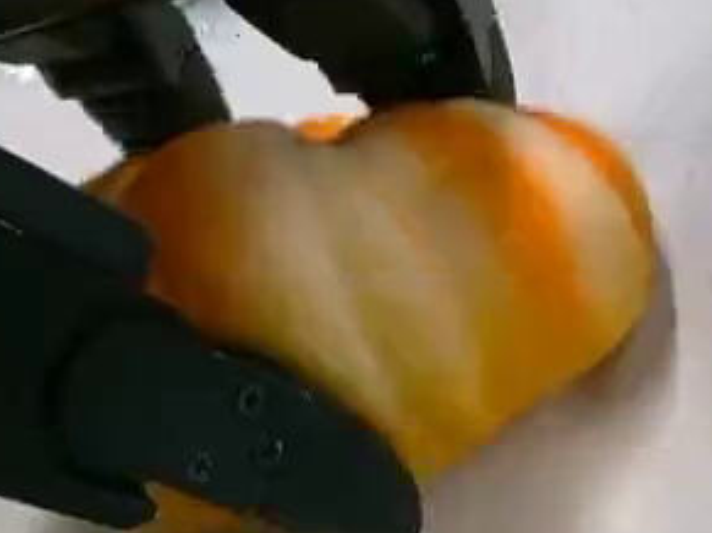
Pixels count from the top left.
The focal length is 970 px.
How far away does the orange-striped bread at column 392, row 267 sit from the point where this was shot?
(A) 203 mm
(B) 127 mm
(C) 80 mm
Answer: B
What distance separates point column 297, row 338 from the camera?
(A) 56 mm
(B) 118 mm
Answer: B
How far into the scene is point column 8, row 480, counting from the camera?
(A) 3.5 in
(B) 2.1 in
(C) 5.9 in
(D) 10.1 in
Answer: A
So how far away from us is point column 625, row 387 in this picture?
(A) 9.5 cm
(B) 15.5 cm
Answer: B
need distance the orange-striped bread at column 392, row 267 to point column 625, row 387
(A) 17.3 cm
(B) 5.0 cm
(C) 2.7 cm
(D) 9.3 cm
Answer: B
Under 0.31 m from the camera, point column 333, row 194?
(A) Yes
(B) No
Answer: A
